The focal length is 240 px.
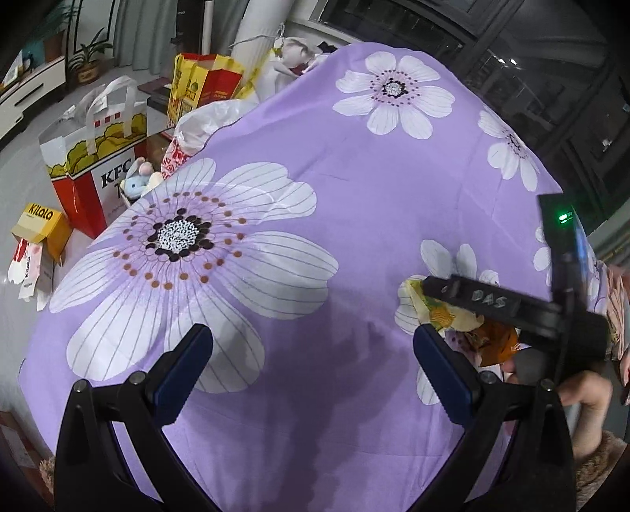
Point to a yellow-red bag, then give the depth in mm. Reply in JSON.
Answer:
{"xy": [205, 83], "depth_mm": 479}

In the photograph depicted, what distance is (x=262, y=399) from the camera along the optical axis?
133 millimetres

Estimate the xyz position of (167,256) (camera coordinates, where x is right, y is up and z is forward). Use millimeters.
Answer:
(-106, 1, 151)

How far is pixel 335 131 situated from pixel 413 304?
276 millimetres

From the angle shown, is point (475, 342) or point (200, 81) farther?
point (200, 81)

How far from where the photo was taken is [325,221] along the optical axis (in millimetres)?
228

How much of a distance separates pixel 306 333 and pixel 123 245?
0.155m

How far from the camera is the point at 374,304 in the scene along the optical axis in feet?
0.674

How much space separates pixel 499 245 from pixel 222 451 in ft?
1.722

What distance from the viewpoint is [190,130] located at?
0.385m

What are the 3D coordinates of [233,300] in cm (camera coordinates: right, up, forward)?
(-5.6, -2.9, 15.7)

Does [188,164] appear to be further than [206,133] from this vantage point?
No

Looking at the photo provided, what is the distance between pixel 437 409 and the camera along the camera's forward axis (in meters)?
0.175

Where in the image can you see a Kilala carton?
(43, 229)

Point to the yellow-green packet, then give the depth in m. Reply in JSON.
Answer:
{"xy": [445, 315], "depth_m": 0.198}

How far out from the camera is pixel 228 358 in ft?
0.451

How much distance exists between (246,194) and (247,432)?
0.611ft

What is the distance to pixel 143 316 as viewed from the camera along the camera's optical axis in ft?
0.407

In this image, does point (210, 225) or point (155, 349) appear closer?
point (155, 349)

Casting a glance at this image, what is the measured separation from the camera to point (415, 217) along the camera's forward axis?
30.1cm
